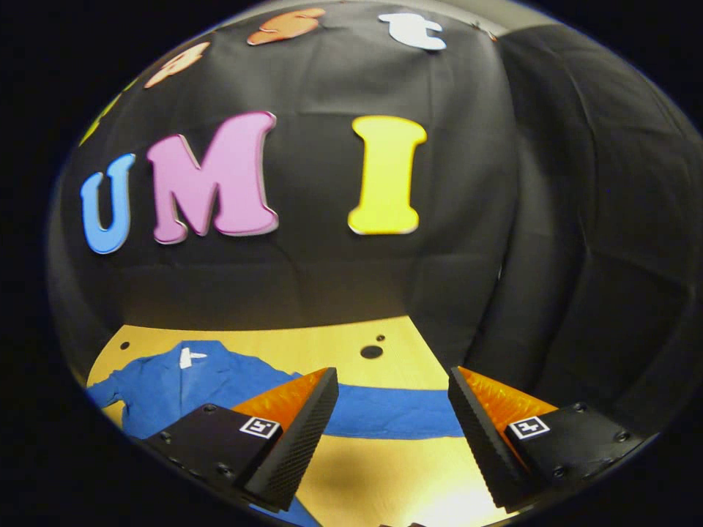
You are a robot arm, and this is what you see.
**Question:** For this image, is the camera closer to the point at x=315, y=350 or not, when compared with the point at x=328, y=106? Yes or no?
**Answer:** No.

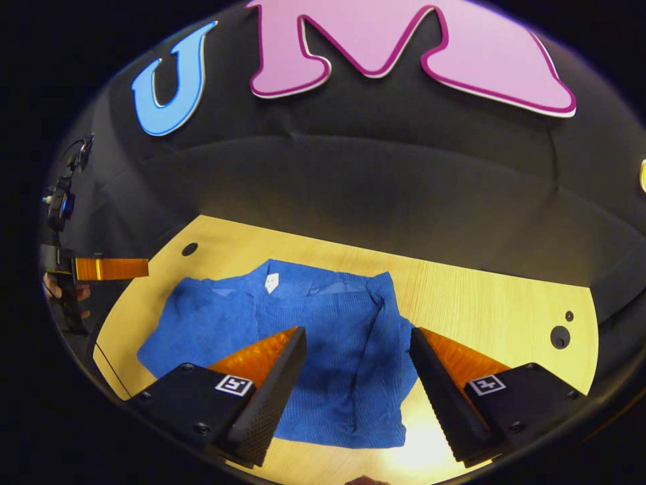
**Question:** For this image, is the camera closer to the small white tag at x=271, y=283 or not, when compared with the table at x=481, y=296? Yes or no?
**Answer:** No.

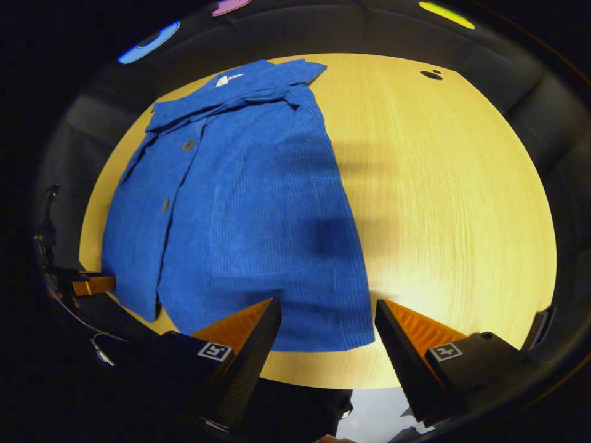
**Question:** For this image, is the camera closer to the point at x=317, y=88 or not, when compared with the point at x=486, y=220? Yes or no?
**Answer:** No.

